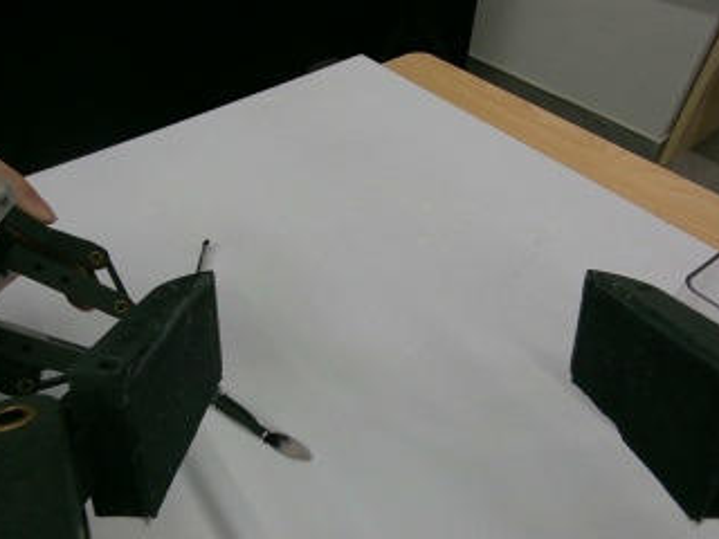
By my estimate, pixel column 248, row 472 is 26.7cm from the camera.
Measured point to point, pixel column 295, row 57 and pixel column 356, row 389 are 120.1cm apart.
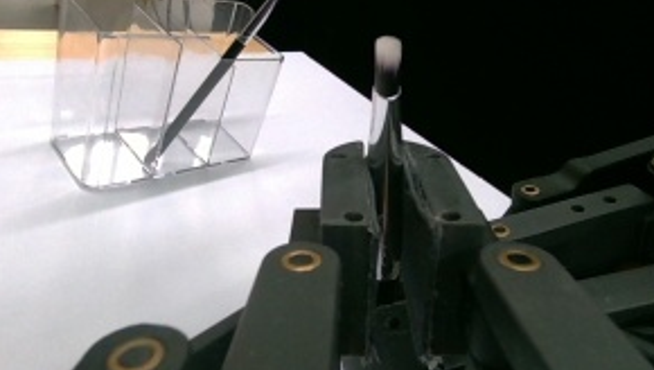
By my estimate, pixel column 21, row 125 is 31.5cm from the camera.
Measured point to point, pixel column 632, row 210 and the small brush at column 386, row 98 are 8.8cm apart.
